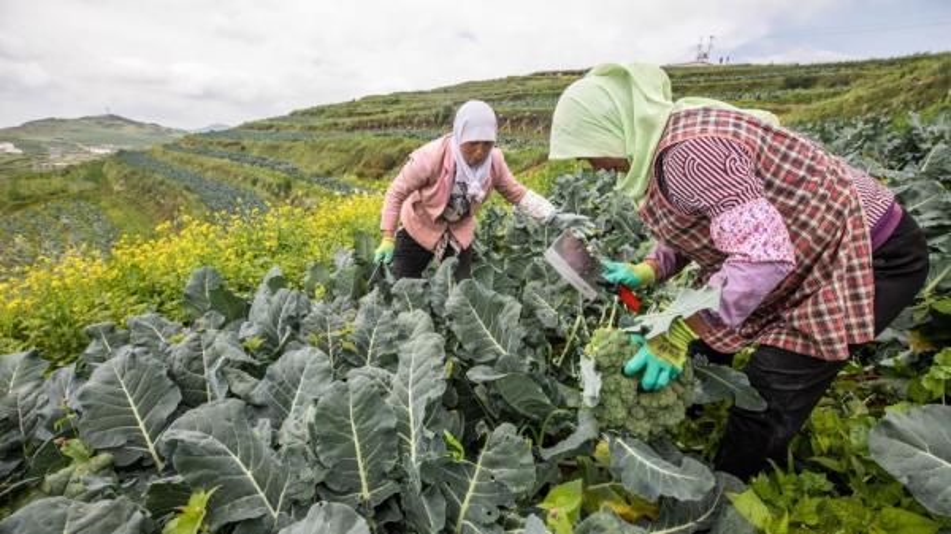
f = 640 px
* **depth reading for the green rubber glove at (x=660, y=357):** 1.3 meters
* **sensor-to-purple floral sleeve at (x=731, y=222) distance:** 1.3 meters
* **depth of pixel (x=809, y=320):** 1.5 meters
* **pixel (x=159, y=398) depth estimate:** 1.3 meters
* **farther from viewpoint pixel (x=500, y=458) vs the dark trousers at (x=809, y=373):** the dark trousers at (x=809, y=373)
